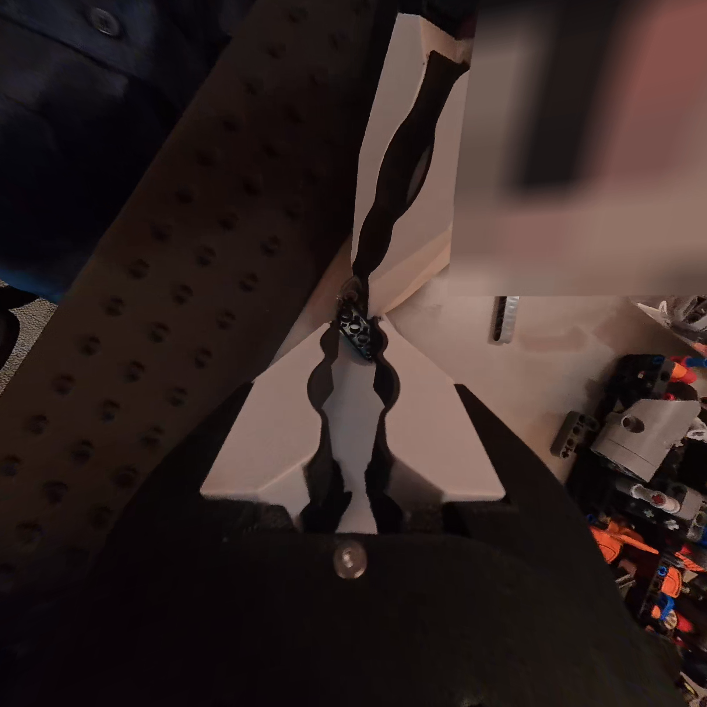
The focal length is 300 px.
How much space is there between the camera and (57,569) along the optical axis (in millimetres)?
137

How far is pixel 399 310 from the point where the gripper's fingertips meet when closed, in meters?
0.038

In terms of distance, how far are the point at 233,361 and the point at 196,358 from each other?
0.057ft

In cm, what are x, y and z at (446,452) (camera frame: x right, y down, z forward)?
(2.3, 2.4, 7.2)

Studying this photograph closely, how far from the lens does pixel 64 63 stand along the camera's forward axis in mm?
142

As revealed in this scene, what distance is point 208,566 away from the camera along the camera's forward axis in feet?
0.157

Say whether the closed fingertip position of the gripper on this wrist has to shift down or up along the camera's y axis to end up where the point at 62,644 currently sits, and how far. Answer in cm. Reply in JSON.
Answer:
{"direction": "down", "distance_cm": 5.7}

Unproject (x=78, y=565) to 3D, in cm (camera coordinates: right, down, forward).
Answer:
(-12.7, 9.8, 13.8)

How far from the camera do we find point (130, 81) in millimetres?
161

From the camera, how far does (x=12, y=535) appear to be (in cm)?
13.5

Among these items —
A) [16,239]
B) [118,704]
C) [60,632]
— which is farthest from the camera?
[16,239]

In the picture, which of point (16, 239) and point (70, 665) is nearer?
point (70, 665)

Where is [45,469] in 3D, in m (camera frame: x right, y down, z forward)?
(-0.142, 0.053, 0.137)

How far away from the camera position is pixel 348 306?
14.3 centimetres

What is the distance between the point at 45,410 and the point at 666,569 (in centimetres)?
31.9

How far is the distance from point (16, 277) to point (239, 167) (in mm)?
301

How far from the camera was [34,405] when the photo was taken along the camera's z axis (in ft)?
0.448

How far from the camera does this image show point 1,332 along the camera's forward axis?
0.235m

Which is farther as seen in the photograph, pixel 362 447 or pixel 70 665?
pixel 362 447

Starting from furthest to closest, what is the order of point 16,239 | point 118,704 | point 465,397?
point 16,239
point 465,397
point 118,704

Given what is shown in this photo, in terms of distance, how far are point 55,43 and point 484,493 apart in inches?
10.03

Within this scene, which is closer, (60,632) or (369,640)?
(369,640)

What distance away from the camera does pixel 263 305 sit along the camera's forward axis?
149 mm

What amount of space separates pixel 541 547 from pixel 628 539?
15.8 centimetres

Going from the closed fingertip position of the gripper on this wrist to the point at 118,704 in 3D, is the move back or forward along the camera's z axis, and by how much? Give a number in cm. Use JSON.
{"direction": "back", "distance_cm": 11.6}

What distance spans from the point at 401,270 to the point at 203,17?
0.226m

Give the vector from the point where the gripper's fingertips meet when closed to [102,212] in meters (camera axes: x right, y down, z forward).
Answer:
(-0.173, -0.082, 0.052)
